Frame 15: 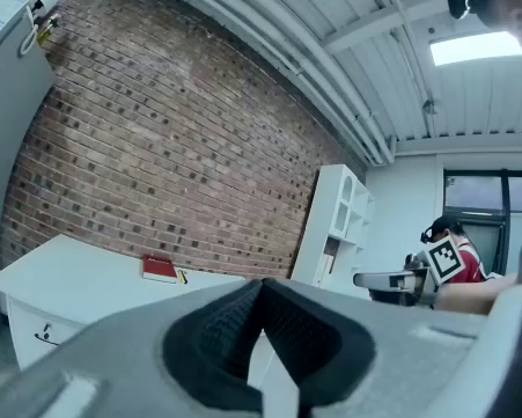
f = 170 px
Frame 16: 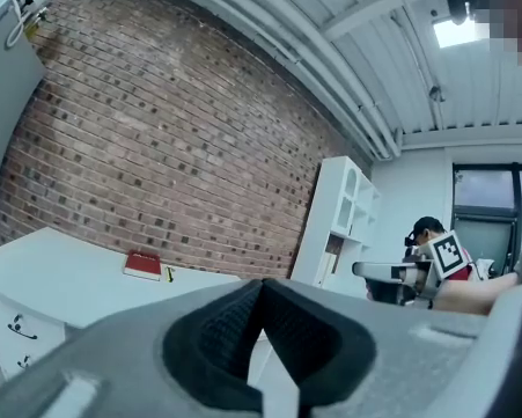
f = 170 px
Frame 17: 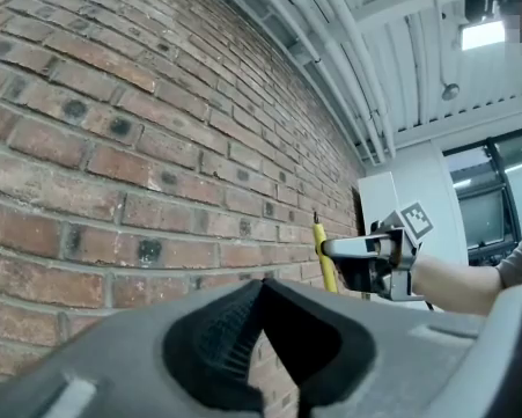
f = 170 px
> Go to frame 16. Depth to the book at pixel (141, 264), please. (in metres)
Seen from the camera, the book at pixel (141, 264) lies at a depth of 0.756 meters.
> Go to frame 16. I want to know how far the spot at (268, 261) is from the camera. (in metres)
The camera sees the spot at (268, 261) at a depth of 1.420 meters.
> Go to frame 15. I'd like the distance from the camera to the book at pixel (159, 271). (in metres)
As far as I can tell, the book at pixel (159, 271) is 0.807 meters from the camera.
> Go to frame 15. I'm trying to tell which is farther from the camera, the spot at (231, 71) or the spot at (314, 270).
Measured from the camera, the farther of the spot at (231, 71) and the spot at (314, 270) is the spot at (314, 270).
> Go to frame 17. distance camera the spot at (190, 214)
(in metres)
The spot at (190, 214) sits 0.296 meters from the camera.
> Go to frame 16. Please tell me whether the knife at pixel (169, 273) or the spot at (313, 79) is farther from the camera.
Comparing the knife at pixel (169, 273) with the spot at (313, 79), the object at greater depth is the spot at (313, 79).
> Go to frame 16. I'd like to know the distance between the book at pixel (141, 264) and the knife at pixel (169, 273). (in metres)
The distance from the book at pixel (141, 264) to the knife at pixel (169, 273) is 0.152 meters.
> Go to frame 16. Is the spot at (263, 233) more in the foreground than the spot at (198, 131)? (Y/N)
N
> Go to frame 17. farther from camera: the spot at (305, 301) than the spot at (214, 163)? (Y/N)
N
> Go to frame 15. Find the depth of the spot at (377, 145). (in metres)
The camera sees the spot at (377, 145) at a depth of 2.078 meters.
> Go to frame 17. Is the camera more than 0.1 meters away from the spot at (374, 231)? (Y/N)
Y
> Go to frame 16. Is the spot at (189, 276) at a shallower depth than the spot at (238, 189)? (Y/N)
Y
